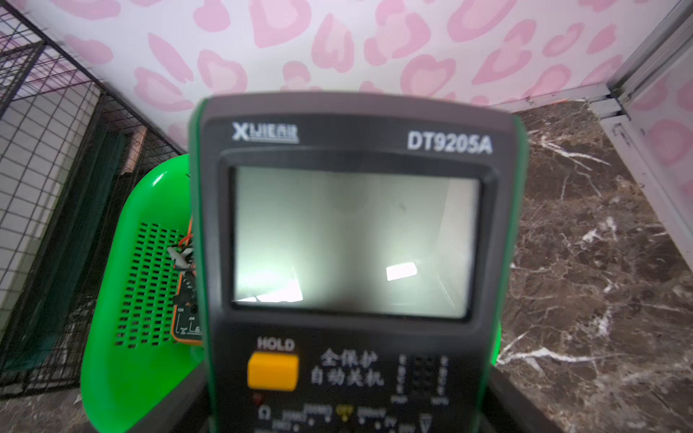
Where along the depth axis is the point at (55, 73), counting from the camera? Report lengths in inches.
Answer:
10.6
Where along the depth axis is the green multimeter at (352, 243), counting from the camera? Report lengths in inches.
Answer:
2.5
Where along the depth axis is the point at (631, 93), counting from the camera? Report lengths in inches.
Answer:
13.8
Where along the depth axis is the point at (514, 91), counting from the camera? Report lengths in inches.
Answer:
14.5
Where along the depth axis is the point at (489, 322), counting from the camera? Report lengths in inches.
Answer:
2.5
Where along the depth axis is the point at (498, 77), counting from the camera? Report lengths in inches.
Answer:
13.5
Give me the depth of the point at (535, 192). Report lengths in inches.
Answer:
12.2
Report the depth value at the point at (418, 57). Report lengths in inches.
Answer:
12.2
